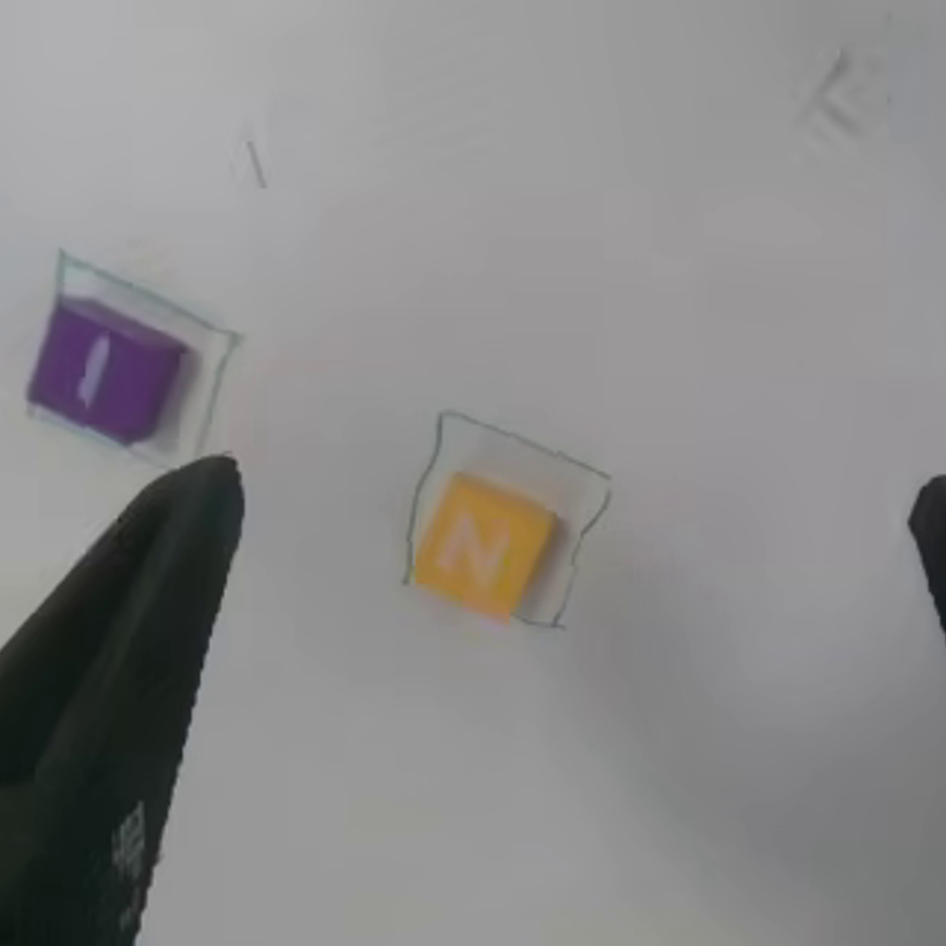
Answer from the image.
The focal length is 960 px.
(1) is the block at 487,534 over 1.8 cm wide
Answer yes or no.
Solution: yes
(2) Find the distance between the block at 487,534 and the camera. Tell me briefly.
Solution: From the viewpoint of this photo, the block at 487,534 is 25.0 cm away.
